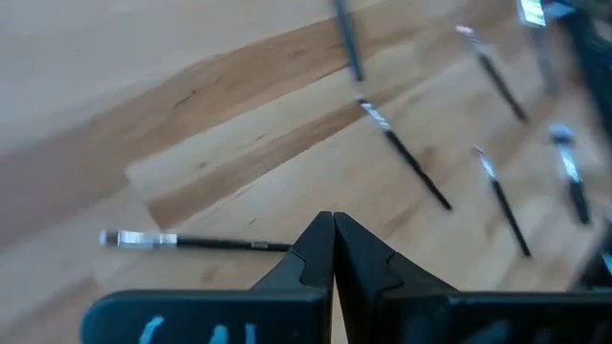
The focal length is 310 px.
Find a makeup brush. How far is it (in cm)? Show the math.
Position in the image: (561, 135)
Endpoints: (558, 124), (590, 221)
Apparent span = sqrt((590 - 558)^2 + (221 - 124)^2) = 102 px
True span ≈ 14.1 cm
Distance from the camera = focal length * true span / apparent span = 310 * 14.1 / 102 = 42.9 cm
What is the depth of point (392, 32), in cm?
29.1
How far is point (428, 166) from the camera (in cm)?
29.2
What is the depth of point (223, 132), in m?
0.21
